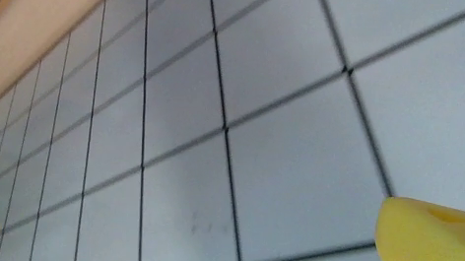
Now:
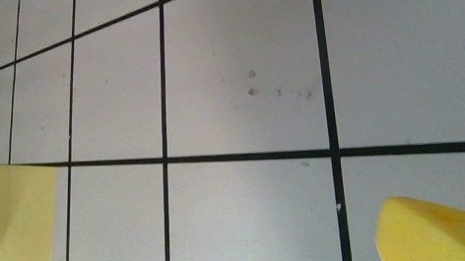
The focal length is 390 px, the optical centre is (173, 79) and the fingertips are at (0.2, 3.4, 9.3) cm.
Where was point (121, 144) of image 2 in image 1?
out of view
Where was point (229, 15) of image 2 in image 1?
[182, 175]
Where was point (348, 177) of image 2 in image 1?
out of view
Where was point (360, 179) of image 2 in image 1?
out of view
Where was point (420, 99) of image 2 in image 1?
[283, 227]
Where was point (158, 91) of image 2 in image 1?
[137, 232]
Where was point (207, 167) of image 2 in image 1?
out of view
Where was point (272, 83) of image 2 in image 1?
[206, 221]
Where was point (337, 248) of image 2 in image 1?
out of view
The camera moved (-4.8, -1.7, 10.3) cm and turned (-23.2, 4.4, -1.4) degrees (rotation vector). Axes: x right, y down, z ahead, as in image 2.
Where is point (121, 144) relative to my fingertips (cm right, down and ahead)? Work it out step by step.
Same point in image 1: out of view, so can't triangulate
Depth ~ 25.8 cm
Right of the camera = (x - centre x) * depth / focal length = (121 - 173) * 25.8 / 390 = -3.4 cm
Down from the camera = (y - centre y) * depth / focal length = (144 - 79) * 25.8 / 390 = 4.3 cm
From the fingertips = (right, down, depth) - fingertips = (-3.4, 4.3, 25.8) - (0.2, 3.4, 9.3) = (-3.6, 0.9, 16.5) cm
Between the fingers? no
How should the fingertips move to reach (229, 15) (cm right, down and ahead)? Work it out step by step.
Same point in image 1: (182, 175)
Lens distortion: small
Without the rotation = (182, 175) rotated by (23.2, -4.4, 1.4) degrees = (151, 14)
Shift in x = 151 - 229 = -78 px
Pixels from centre = 151 - 173 = -22 px
Depth = (focal length * move right - pixels from centre * move ahead) / shift = (390 * (-4.8) - (-22) * 10.3) / (-78) = (-1872 - (-226.6)) / (-78) = -1645.4 / (-78) = 21.1 cm
Right of the camera = (x - centre x) * depth / focal length = (229 - 173) * 21.1 / 390 = 3.0 cm
Down from the camera = (y - centre y) * depth / focal length = (15 - 79) * 21.1 / 390 = -3.5 cm
From the fingertips = (right, down, depth) - fingertips = (3.0, -3.5, 21.1) - (0.2, 3.4, 9.3) = (2.8, -6.9, 11.8) cm
Between the fingers? no
